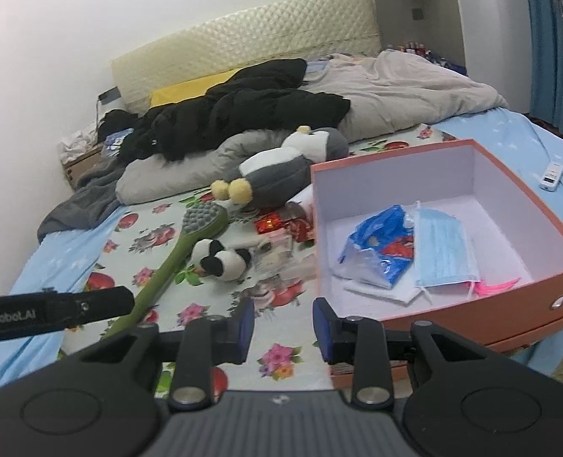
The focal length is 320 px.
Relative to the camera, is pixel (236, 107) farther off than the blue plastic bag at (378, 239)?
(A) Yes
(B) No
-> (A) Yes
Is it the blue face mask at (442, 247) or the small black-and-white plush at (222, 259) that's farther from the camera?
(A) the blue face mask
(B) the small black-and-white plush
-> (B) the small black-and-white plush
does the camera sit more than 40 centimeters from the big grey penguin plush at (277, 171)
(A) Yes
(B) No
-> (A) Yes
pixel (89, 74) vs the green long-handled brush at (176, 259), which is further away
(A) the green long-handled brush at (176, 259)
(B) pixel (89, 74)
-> (B) pixel (89, 74)
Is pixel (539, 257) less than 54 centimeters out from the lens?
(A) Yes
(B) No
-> (A) Yes
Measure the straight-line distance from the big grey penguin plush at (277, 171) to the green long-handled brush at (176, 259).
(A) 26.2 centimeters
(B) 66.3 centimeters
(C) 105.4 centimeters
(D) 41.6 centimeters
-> (A) 26.2 centimeters
